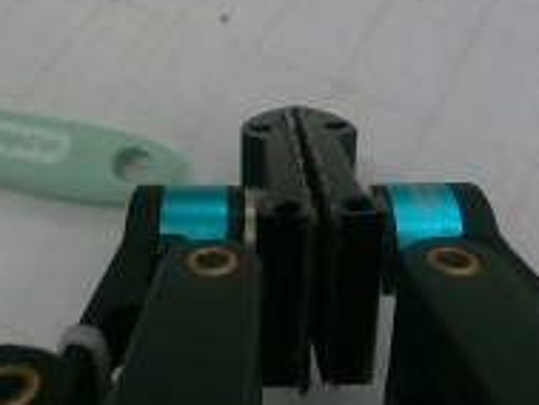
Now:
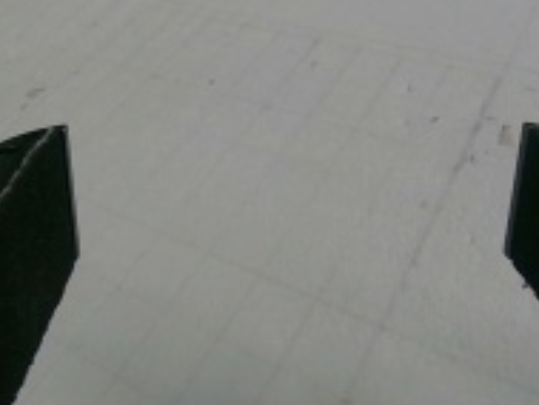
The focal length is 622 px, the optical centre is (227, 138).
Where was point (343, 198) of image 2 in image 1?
hidden
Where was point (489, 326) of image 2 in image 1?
out of view
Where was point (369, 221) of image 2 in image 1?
out of view
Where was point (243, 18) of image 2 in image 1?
out of view
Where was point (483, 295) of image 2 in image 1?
out of view
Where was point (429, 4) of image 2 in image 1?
out of view
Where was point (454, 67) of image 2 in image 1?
out of view
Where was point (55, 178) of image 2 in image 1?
on the gripper
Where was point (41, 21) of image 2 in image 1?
out of view
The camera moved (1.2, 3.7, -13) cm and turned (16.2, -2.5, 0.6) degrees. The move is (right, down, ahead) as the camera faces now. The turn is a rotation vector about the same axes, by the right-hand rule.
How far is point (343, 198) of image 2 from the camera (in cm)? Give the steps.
Match in image 1: hidden, so can't triangulate
Depth by eye ~ 21.0 cm
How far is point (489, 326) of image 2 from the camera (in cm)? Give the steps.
Match in image 1: out of view, so can't triangulate
Depth by eye ~ 16.9 cm
